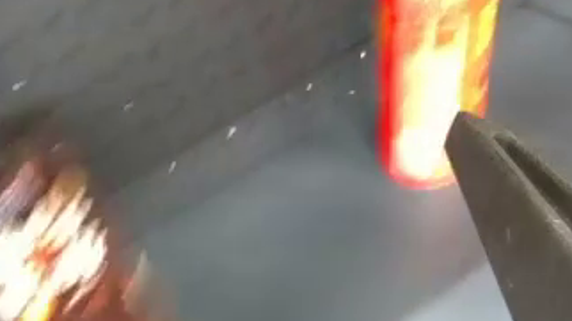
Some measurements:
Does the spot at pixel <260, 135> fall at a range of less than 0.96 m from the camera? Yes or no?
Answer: yes
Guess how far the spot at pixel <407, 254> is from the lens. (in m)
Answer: 0.369 m
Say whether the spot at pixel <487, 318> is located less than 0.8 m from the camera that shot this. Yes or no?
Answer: yes
